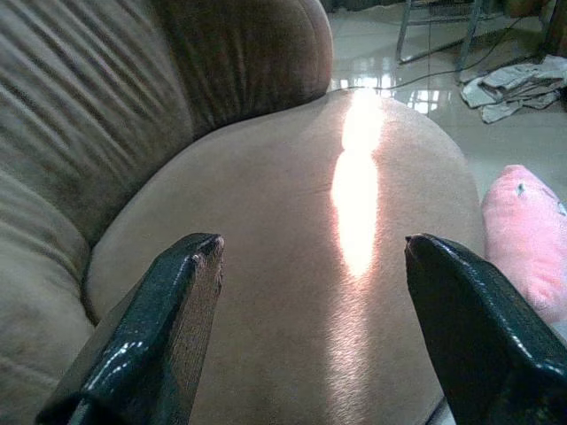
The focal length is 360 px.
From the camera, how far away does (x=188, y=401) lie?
7.5 cm

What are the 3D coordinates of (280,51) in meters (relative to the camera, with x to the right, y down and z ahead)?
(-0.010, -0.301, 0.673)

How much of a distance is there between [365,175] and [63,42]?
45.9 centimetres

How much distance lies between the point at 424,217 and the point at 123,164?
0.444 metres

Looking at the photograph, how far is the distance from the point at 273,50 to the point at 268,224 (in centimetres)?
39.9

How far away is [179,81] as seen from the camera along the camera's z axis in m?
0.645

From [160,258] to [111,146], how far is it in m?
0.528

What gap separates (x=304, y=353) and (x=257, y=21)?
0.572 metres

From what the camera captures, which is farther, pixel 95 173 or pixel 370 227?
pixel 95 173

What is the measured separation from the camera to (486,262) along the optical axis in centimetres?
8.0

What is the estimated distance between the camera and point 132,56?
579mm

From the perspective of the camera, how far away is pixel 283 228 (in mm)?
416

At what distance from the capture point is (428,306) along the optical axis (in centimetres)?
9.3

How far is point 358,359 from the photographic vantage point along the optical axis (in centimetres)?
30.5

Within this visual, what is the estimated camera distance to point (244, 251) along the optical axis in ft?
1.339

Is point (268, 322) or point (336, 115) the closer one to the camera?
point (268, 322)

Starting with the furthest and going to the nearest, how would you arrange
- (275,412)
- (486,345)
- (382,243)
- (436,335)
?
(382,243), (275,412), (436,335), (486,345)

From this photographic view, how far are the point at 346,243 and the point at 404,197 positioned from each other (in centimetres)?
10.7

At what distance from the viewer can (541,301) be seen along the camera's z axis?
37.4 cm

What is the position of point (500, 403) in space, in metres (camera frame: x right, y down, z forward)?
(0.037, 0.033, 0.063)

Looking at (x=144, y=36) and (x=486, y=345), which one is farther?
(x=144, y=36)

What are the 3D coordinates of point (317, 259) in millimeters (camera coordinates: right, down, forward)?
(33, 48, 373)

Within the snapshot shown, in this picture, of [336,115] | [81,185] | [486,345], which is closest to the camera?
[486,345]
